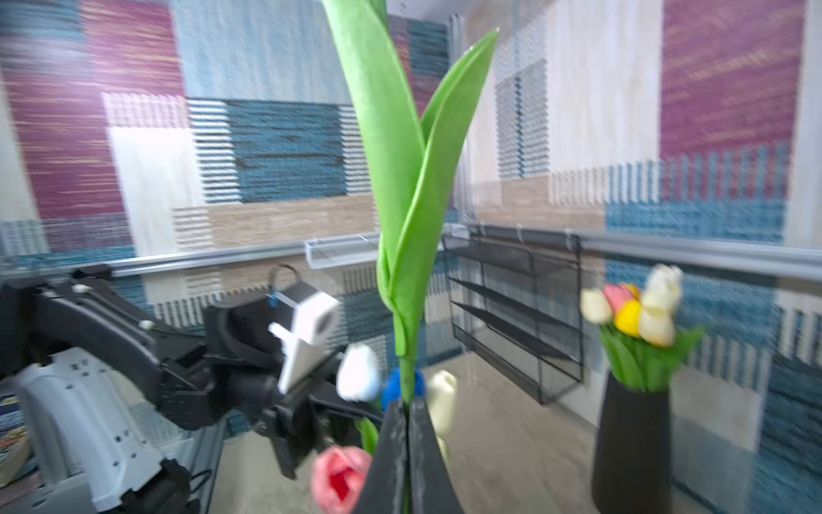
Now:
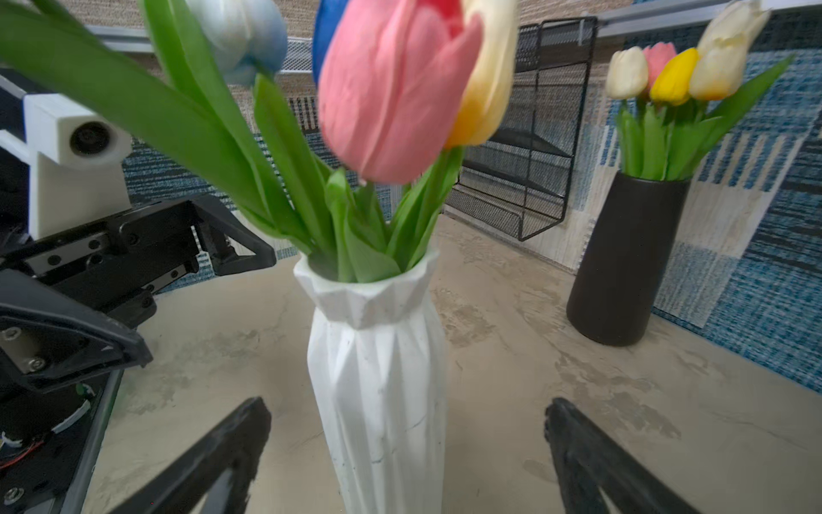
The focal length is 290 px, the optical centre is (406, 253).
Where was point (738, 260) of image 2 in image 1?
[752, 453]
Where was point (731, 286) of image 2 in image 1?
[756, 481]
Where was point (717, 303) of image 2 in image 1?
[748, 497]
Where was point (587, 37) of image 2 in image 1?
[573, 246]
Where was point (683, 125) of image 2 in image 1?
[647, 347]
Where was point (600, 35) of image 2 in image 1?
[584, 247]
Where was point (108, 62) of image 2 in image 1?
moved
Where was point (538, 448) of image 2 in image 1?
out of view
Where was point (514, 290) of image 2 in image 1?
[541, 455]
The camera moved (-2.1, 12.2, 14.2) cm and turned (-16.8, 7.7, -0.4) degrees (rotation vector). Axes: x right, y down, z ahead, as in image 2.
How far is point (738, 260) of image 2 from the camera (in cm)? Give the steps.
In image 1: (752, 453)
Lens distortion: small, but non-square pixels can throw off triangulation
Estimated depth: about 39.2 cm
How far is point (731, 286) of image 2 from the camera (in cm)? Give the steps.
In image 1: (756, 481)
Lens distortion: small, but non-square pixels can throw off triangulation
Estimated depth: about 40.3 cm
